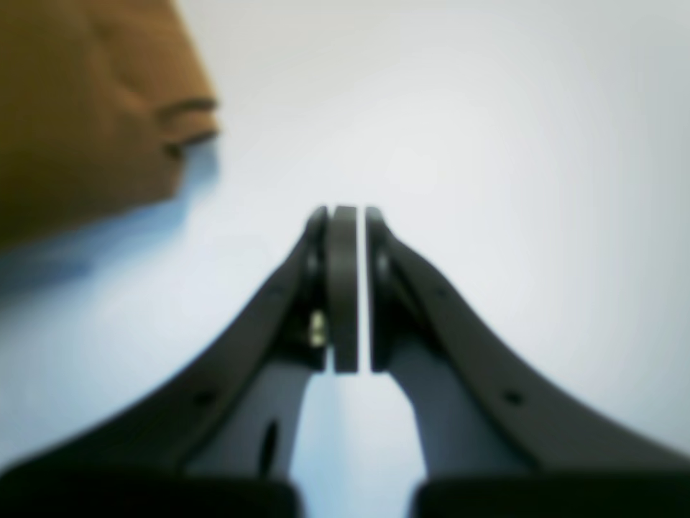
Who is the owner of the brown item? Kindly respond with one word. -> Unknown
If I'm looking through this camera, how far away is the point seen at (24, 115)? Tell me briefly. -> 12.0 centimeters.
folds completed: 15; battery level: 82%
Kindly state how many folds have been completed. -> 15 folds
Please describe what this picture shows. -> The picture shows a blurry view of a black gripper over a pale, plain surface, with a folded brown item resembling fabric in the upper left corner.
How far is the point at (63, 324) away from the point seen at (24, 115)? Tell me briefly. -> roughly 8.5 centimeters
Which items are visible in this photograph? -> A black gripper, a piece of brown material resembling cloth, and a pale surface are visible.
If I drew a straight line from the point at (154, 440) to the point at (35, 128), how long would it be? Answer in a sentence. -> It's about 11.9 centimeters.
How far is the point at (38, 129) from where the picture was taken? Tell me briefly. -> 12.3 centimeters from the camera.
